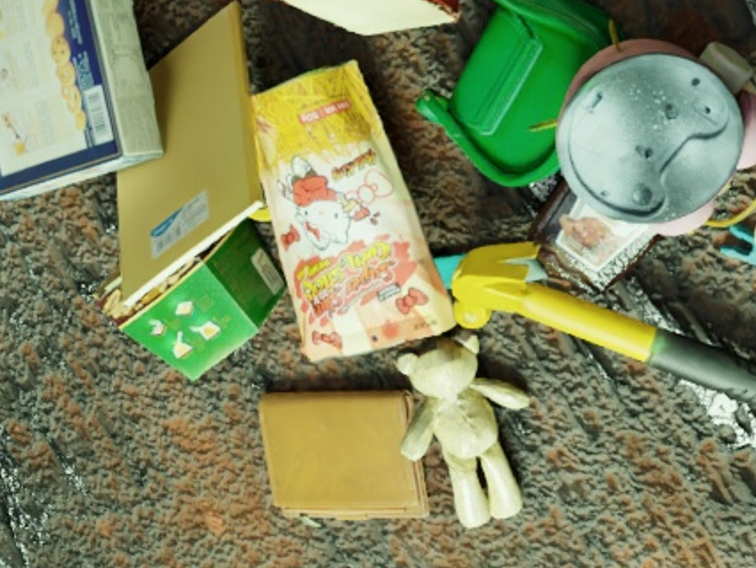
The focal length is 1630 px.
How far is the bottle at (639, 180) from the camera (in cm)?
112.4
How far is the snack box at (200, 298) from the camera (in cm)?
126.8
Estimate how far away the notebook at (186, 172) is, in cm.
121.1
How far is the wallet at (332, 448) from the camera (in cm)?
129.2
